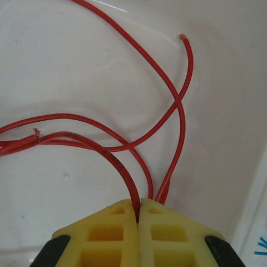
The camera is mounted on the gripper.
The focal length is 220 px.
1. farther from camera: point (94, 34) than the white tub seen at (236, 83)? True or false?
true
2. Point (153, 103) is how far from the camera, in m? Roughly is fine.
~0.14 metres
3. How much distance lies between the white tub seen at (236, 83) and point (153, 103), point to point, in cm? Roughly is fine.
~5 centimetres
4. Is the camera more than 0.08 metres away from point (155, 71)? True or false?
true
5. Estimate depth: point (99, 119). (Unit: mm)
~137 millimetres
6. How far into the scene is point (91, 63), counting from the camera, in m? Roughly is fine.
~0.13 metres
